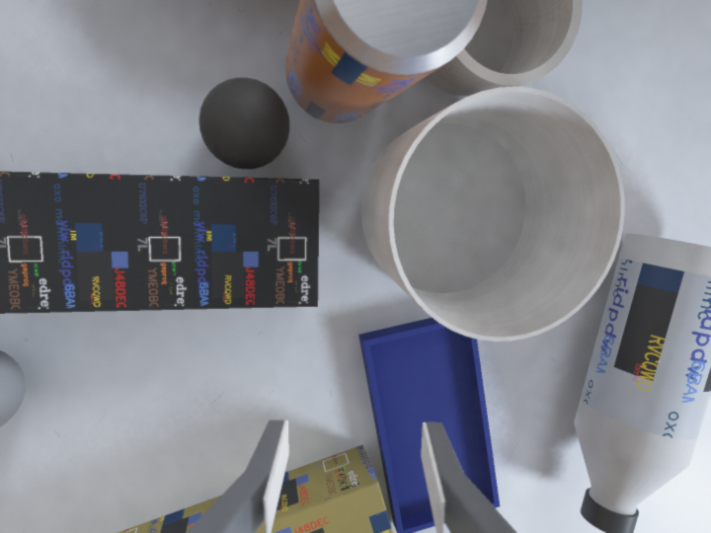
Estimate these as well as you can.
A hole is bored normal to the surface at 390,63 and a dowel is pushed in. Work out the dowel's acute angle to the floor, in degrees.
about 45°
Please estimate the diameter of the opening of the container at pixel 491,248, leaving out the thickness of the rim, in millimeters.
about 105mm
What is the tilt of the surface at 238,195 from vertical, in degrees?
about 90°
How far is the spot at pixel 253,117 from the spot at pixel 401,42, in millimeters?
about 101mm
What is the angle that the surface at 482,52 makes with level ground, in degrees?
about 0°
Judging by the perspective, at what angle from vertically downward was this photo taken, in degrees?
about 14°
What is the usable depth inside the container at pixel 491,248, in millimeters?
about 76mm
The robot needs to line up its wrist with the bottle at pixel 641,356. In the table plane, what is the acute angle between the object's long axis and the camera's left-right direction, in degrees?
about 78°
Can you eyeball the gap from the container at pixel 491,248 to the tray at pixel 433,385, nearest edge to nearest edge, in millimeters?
about 10mm
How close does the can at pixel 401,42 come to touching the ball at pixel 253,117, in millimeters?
about 8mm
